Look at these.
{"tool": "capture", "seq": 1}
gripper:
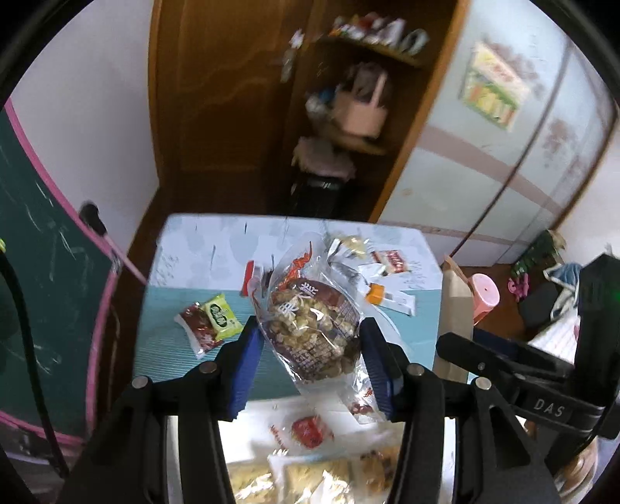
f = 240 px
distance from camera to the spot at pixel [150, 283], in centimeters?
About 36.4 cm.
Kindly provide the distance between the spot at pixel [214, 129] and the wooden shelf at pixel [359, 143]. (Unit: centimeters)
About 89.4 cm.
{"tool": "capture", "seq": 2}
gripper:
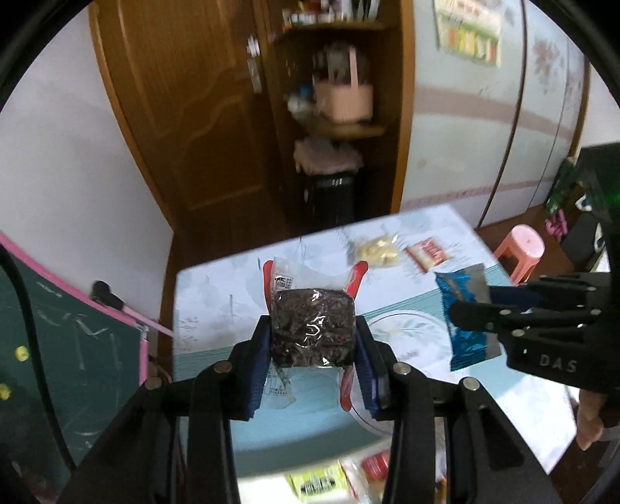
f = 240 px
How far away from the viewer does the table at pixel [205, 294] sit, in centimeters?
About 42.1 cm.
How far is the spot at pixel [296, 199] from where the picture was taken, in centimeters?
About 150.1 cm.
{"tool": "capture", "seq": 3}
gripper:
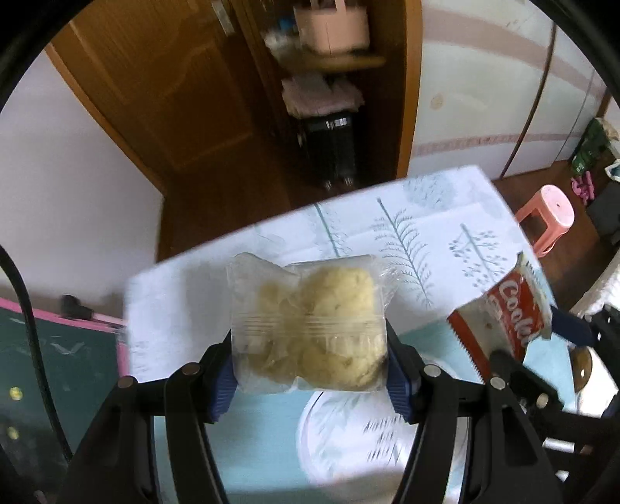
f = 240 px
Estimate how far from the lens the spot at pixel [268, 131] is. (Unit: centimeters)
About 119.1 cm.
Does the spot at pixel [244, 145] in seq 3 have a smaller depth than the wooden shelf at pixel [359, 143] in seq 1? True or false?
False.
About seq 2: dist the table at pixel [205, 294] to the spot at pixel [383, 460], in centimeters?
About 40.2 cm.
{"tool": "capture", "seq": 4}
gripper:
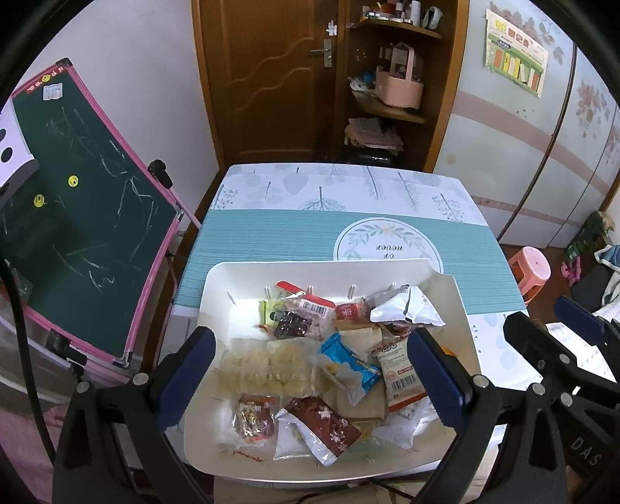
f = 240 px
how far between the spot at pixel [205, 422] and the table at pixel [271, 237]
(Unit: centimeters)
About 31.6 cm.
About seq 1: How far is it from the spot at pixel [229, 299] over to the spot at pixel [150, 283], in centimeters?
About 15.6 cm.
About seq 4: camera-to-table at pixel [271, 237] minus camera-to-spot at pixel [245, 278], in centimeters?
About 11.9 cm.
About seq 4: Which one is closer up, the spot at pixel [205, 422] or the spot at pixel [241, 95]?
The spot at pixel [205, 422].
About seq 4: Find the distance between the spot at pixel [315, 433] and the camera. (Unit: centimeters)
About 18.8 cm.
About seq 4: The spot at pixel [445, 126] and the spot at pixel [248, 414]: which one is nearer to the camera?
The spot at pixel [248, 414].
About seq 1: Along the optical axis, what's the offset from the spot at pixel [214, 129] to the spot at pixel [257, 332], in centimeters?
About -107.5 cm.
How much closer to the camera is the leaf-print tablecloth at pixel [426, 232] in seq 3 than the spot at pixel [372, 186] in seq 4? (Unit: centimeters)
23.8 cm.
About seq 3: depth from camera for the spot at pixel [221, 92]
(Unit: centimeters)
About 88.7 cm.
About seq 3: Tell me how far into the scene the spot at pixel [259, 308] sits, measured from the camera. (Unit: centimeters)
About 10.5 cm.
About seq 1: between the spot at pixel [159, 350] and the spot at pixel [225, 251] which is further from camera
The spot at pixel [225, 251].
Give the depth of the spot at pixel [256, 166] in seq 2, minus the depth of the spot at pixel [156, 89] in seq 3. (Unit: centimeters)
60.8 cm.
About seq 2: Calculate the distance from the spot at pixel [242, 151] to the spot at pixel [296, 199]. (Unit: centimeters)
About 46.9 cm.
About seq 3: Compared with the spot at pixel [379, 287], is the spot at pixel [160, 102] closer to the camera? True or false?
False.
